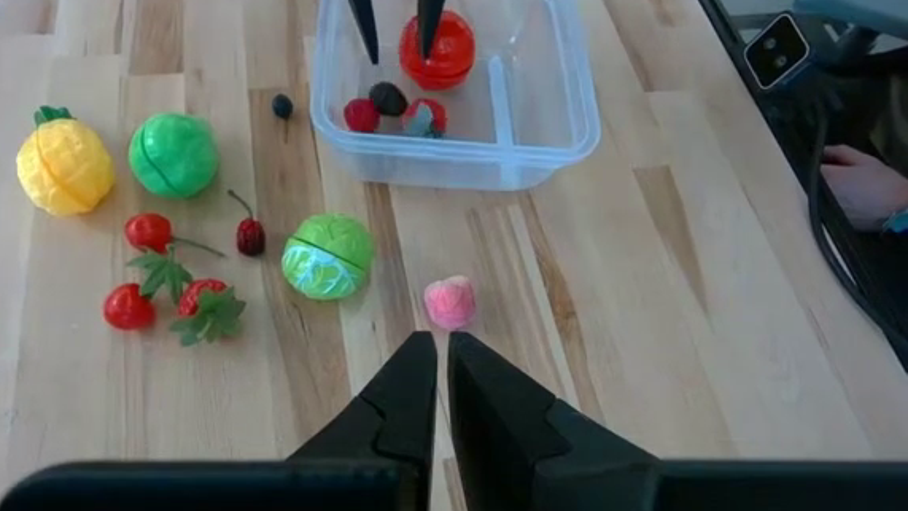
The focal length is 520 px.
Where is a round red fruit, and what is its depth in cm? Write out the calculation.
Location: (129, 311)
Edge pixels: (129, 284), (129, 330)
Apparent span = 330 - 284 = 46 px
True span ≈ 2.6 cm
Depth = focal length · true span / apparent span = 520 · 2.6 / 46 = 29.4 cm
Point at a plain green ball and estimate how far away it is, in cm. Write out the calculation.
Location: (174, 152)
Edge pixels: (174, 113), (174, 196)
Apparent span = 196 - 113 = 83 px
True span ≈ 4.9 cm
Depth = focal length · true span / apparent span = 520 · 4.9 / 83 = 30.7 cm
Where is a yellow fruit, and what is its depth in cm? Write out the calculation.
Location: (65, 163)
Edge pixels: (34, 203), (89, 129)
Apparent span = √((89 - 34)² + (203 - 129)²) = 92 px
True span ≈ 5.3 cm
Depth = focal length · true span / apparent span = 520 · 5.3 / 92 = 30.0 cm
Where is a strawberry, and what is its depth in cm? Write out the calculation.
Location: (210, 309)
Edge pixels: (178, 305), (240, 326)
Apparent span = √((240 - 178)² + (326 - 305)²) = 65 px
True span ≈ 3.5 cm
Depth = focal length · true span / apparent span = 520 · 3.5 / 65 = 28.0 cm
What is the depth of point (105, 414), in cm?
27.4
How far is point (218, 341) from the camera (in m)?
0.296
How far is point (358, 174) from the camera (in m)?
0.343
